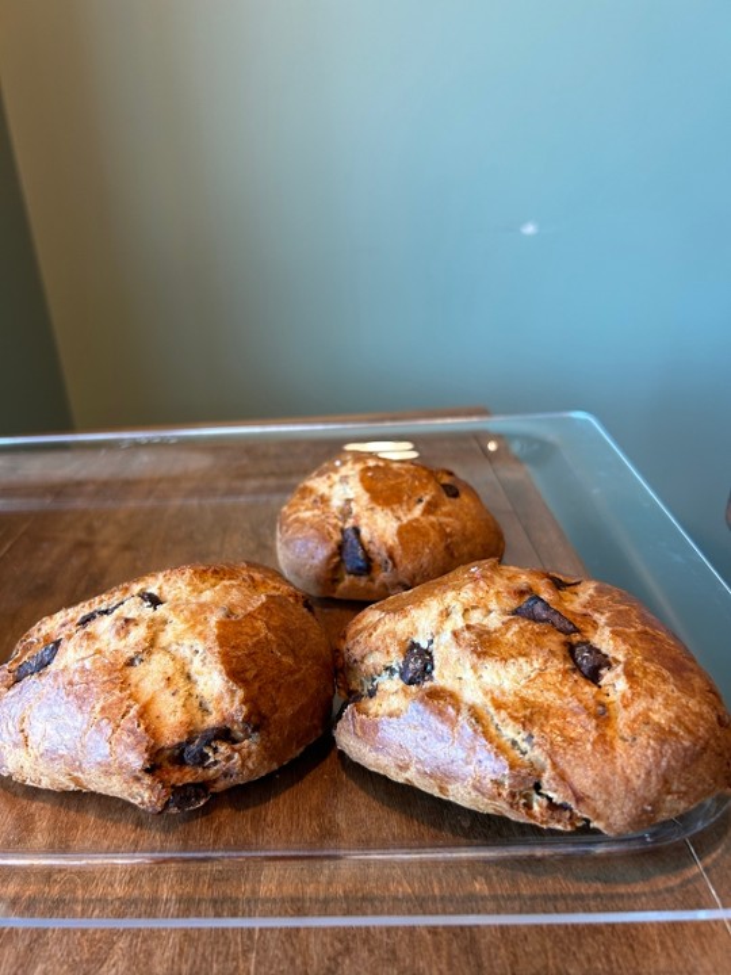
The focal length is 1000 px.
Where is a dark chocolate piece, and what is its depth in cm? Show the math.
Location: (544, 614)
Edges: (521, 604), (577, 629)
Size in pixels = sqrt((577 - 521)^2 + (629 - 604)^2) = 61 px
True size ≈ 1.7 cm
Depth = focal length * true size / size in pixels = 1000 * 1.7 / 61 = 27.9 cm
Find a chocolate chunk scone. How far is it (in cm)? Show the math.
Location: (532, 700)
Edges: (340, 657), (730, 746)
Size in pixels = sqrt((730 - 340)^2 + (746 - 657)^2) = 400 px
True size ≈ 10.9 cm
Depth = focal length * true size / size in pixels = 1000 * 10.9 / 400 = 27.2 cm
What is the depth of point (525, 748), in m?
0.263
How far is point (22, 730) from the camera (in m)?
0.286
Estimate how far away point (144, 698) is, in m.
0.279
